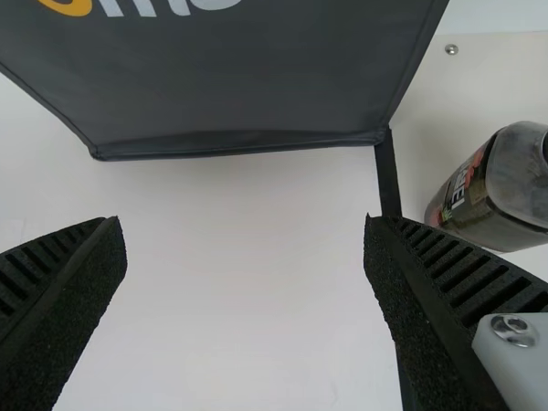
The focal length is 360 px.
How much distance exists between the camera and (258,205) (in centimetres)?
34.0

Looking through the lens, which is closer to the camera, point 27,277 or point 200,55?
point 27,277

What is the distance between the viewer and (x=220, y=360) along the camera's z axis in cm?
29.9

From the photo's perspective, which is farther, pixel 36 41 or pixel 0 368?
pixel 36 41

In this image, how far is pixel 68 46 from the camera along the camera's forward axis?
0.691 ft

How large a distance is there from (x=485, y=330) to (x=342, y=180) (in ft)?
0.94

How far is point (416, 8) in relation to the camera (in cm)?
19.9

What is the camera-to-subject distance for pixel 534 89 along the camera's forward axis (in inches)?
14.43

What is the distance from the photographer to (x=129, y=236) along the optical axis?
33.6 cm

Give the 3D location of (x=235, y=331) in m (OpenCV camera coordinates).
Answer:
(-0.033, 0.107, 0.306)

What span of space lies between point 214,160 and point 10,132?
8.92 inches

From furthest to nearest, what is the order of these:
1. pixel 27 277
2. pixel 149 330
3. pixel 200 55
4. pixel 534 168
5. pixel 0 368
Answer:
pixel 149 330, pixel 200 55, pixel 534 168, pixel 27 277, pixel 0 368

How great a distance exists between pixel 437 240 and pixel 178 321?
26.4cm

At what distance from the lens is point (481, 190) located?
0.22 m

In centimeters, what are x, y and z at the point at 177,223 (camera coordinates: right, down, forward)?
(-9.1, 1.7, 33.8)

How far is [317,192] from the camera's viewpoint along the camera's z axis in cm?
34.2

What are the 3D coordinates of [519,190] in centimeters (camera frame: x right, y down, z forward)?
(13.8, -0.8, 20.2)

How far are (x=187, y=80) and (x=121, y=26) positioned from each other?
5.8cm

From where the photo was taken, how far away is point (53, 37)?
0.670 ft

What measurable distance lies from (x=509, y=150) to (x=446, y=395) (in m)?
0.19

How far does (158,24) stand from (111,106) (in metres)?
0.11

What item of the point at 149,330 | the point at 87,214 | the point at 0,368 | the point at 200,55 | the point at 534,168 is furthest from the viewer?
the point at 87,214

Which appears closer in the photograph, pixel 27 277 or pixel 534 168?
pixel 27 277
